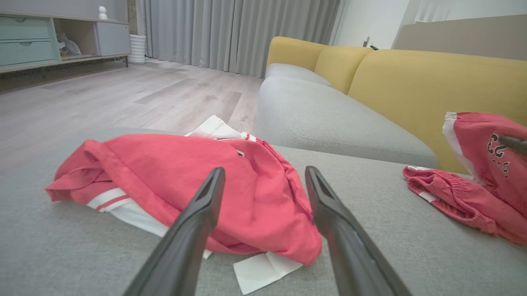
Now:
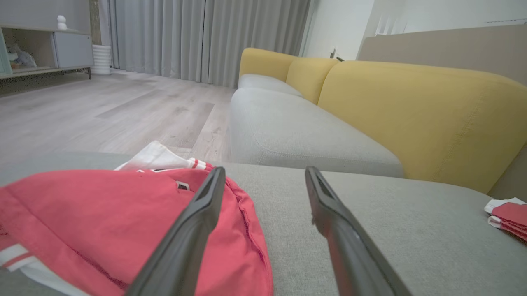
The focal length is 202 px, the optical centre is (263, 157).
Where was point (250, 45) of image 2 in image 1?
[278, 34]
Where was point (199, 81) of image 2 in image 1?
[227, 71]
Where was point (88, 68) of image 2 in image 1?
[125, 57]
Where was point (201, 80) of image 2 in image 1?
[228, 70]
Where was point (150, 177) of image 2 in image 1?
[215, 143]
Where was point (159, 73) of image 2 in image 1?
[190, 62]
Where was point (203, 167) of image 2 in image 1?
[254, 140]
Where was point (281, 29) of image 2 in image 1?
[312, 17]
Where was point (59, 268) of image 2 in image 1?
[150, 208]
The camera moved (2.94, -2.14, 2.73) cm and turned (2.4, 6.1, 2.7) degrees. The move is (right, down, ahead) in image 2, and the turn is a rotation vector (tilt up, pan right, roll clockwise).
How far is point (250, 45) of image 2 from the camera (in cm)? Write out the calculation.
Match in image 1: (278, 34)
Lens distortion: small
Without the rotation = (278, 34) rotated by (-2.4, -6.1, -2.7) degrees = (251, 45)
Parallax in x = 251 - 250 = 1 px, too small to triangulate
Depth by eye ≈ 321.2 cm
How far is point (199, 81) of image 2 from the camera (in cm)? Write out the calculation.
Match in image 1: (227, 71)
Lens distortion: small
Without the rotation = (227, 71) rotated by (-2.4, -6.1, -2.7) degrees = (201, 81)
Parallax in x = 201 - 199 = 2 px, too small to triangulate
Depth by eye ≈ 335.8 cm
